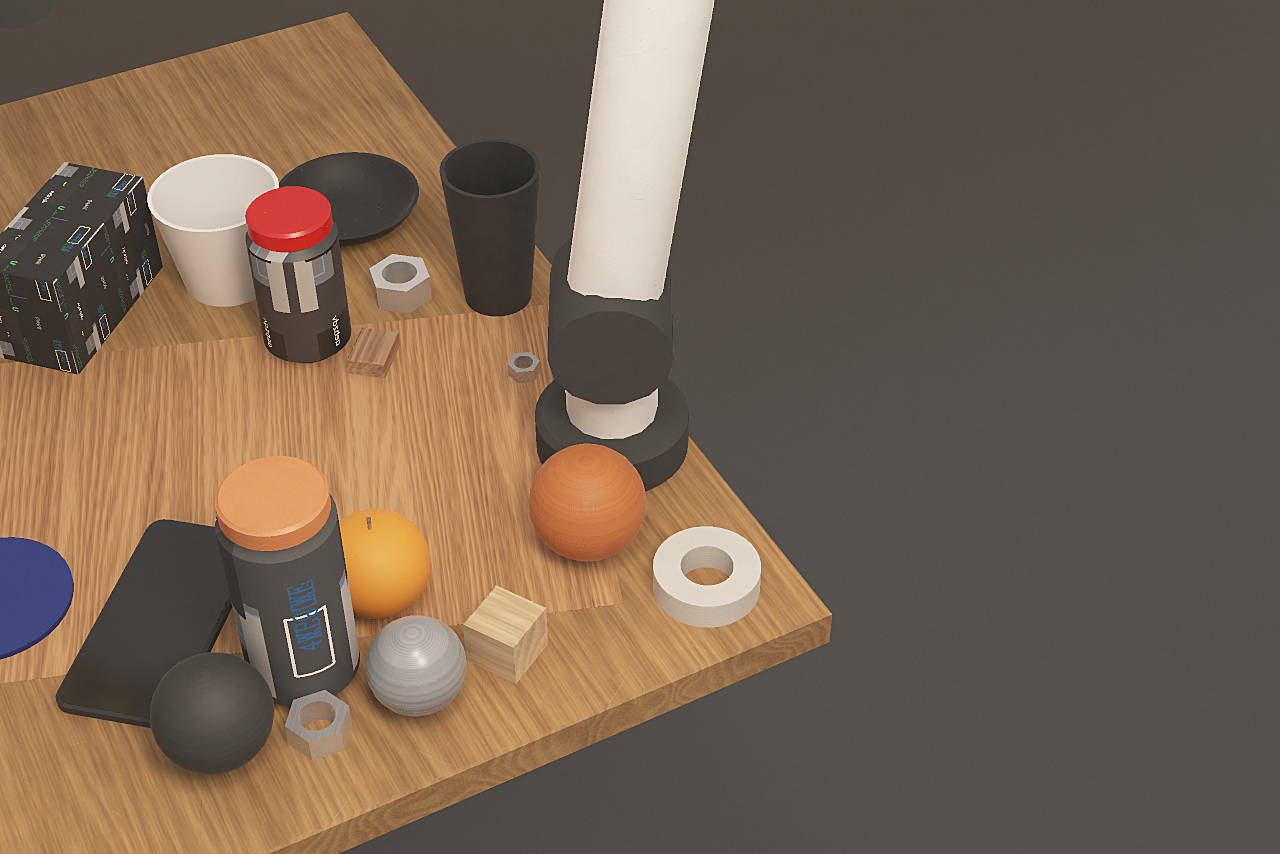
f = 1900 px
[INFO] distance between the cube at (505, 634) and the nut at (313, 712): 0.12 m.
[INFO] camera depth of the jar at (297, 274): 1.24 m.
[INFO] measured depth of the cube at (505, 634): 1.08 m.
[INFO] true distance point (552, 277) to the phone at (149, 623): 0.32 m.
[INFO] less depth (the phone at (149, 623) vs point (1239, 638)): The phone at (149, 623).
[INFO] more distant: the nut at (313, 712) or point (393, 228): Point (393, 228).
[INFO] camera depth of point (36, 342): 1.28 m.
